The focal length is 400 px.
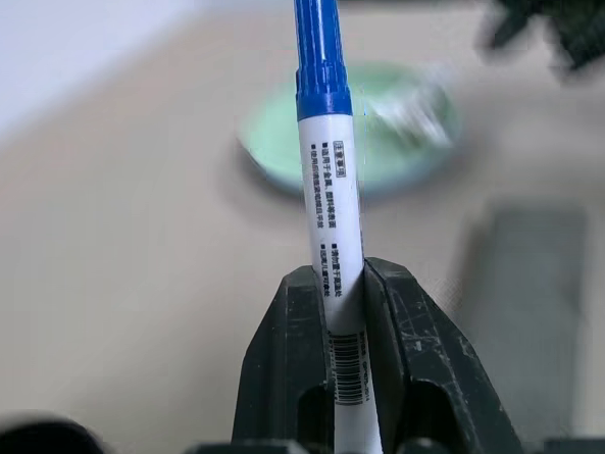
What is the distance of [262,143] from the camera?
0.385 meters

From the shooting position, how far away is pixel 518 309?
23.6 cm

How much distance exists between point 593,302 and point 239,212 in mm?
250

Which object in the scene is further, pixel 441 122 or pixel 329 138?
pixel 441 122

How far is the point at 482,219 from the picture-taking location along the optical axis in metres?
0.289

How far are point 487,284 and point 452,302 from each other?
26mm

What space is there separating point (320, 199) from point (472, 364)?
4.8 cm

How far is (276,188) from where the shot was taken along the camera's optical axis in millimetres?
347

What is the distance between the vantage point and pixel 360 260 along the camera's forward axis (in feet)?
0.313

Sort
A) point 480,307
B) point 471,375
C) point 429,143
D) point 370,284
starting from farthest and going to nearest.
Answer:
point 429,143
point 480,307
point 370,284
point 471,375

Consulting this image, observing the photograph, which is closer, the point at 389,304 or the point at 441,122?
the point at 389,304

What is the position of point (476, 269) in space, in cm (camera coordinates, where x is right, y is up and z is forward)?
(11.2, -2.8, 26.0)

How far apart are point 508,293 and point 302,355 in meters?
0.221

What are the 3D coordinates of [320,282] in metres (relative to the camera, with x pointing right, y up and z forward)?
(0.004, -0.013, 0.095)

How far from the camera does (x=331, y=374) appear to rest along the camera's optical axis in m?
0.061

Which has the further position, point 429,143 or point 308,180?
point 429,143

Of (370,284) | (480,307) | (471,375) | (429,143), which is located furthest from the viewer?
(429,143)

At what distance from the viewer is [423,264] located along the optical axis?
0.891ft

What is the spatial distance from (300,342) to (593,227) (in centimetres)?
28.7

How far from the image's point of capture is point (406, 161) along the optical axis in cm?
33.4

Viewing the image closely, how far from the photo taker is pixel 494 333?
0.746ft

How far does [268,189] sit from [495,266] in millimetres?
186

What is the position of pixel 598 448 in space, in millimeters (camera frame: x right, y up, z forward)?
(36, -27, 49)
